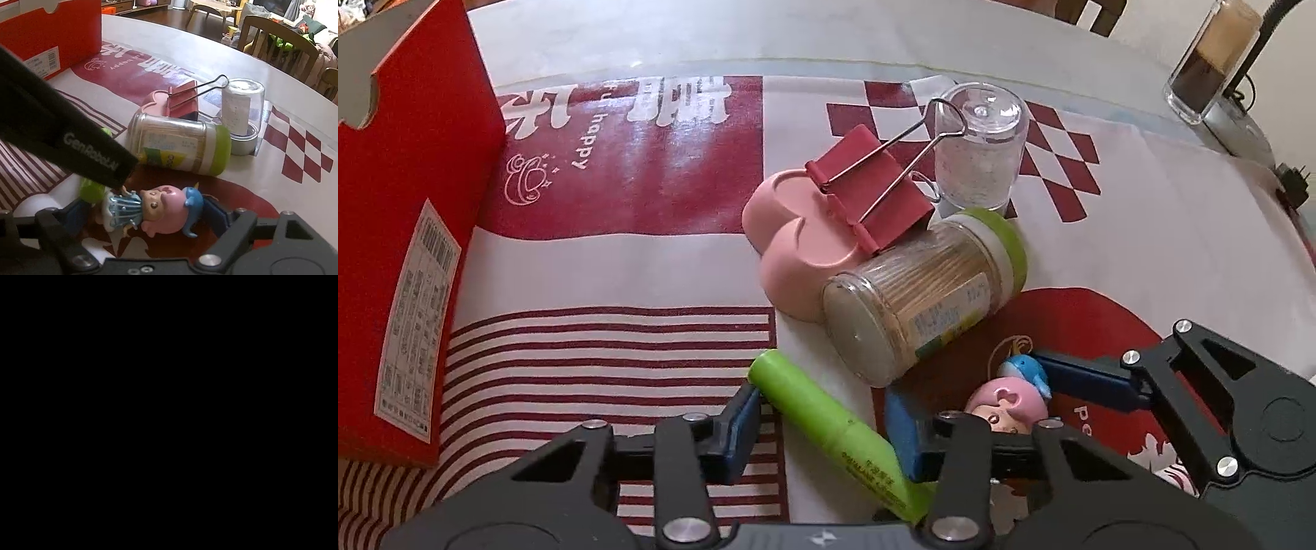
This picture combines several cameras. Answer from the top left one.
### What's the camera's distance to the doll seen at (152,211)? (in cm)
~12.1 cm.

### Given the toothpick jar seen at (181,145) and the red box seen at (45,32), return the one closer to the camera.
The toothpick jar.

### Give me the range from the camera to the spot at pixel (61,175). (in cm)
~16.5 cm.

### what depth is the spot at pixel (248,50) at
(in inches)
~69.0 in.

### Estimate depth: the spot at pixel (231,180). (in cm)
~18.4 cm.

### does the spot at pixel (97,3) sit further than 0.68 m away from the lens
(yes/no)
No.

